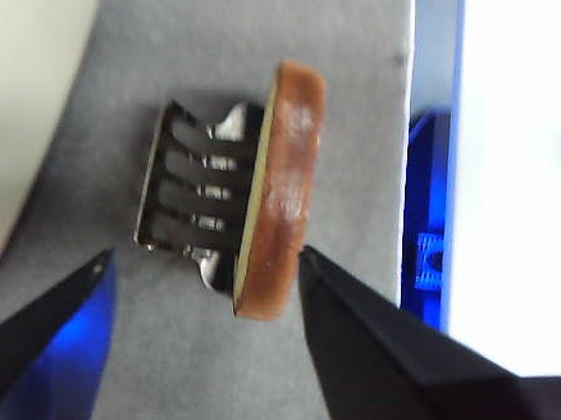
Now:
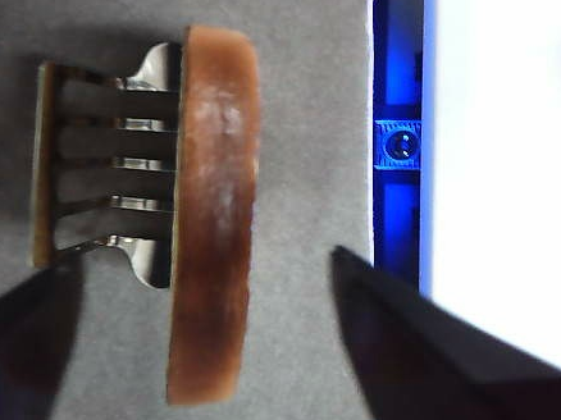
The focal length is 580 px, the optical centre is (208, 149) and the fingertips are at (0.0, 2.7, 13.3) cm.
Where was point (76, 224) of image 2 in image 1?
[166, 225]
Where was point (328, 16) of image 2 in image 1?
[374, 97]
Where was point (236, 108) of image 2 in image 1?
[308, 120]
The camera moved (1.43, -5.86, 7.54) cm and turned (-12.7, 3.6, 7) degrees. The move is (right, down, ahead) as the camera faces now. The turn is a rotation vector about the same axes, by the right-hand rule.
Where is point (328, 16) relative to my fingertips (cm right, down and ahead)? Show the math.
In image 1: (374, 97)
Lens distortion: small
Without the rotation = (374, 97) rotated by (12.7, -3.6, -7) degrees = (327, -54)
Disparity in y = -54 − 16 = -70 px
Pixels from centre = -54 − 149 = -203 px
Depth = (focal length × move down − pixels from centre × move ahead) / disparity = (580 × (-5.86) − (-203) × 7.54) / (-70) = (-3398.8 − (-1530.62)) / (-70) = -1868.18 / (-70) = 26.7 cm
Right of the camera = (x − centre x) × depth / focal length = (328 − 208) × 26.7 / 580 = 5.5 cm
Down from the camera = (y − centre y) × depth / focal length = (16 − 149) × 26.7 / 580 = -6.1 cm
From the fingertips = (right, down, depth) − fingertips = (5.5, -6.1, 26.7) − (0.0, 2.7, 13.3) = (5.5, -8.8, 13.4) cm
Would closing now pinch that exact spot? no
